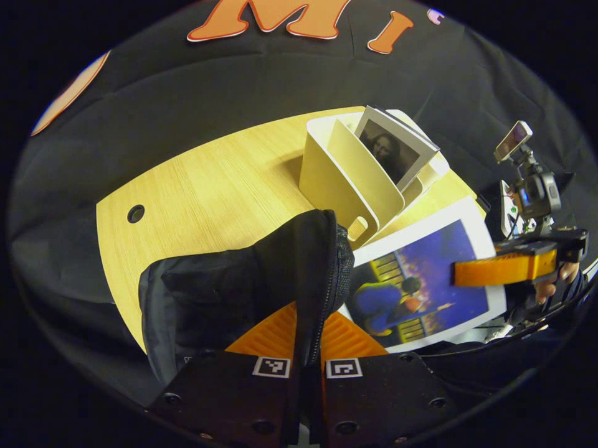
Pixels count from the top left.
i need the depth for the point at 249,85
0.392 m.

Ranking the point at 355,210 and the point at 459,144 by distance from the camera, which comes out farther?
The point at 459,144.

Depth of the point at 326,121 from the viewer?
0.345 m.

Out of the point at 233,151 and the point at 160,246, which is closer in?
The point at 160,246.

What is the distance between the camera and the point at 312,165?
0.370 m.

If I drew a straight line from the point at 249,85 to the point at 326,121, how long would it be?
0.265 m.

